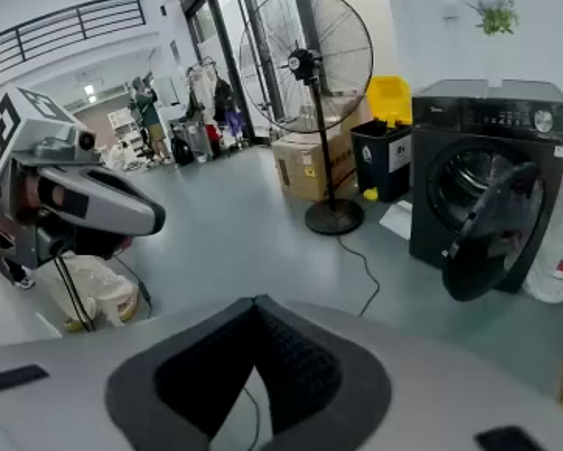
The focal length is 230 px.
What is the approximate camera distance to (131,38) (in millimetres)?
3007

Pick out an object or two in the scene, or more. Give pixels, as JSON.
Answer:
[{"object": "door", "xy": [490, 237]}, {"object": "machine", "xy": [496, 162]}]

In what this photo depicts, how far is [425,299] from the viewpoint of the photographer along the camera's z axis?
1.059m

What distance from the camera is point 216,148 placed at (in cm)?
333.9

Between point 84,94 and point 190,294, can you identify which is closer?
point 190,294

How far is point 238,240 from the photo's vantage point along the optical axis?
1.761m

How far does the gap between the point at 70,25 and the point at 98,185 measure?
17.380 ft

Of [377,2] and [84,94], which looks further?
[84,94]

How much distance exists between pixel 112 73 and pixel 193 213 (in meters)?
4.188

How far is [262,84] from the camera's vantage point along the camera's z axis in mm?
2505

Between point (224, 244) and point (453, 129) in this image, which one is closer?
point (453, 129)

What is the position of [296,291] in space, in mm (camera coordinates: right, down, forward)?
(83, 362, 1294)

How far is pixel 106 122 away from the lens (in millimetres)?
3974

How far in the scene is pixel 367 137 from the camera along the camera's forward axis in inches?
59.23

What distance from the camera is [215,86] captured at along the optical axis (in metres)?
2.796

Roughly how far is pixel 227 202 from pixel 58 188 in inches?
85.14

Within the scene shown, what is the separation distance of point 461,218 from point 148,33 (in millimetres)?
5348

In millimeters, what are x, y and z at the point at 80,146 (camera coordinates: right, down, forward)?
(-176, -64, 154)
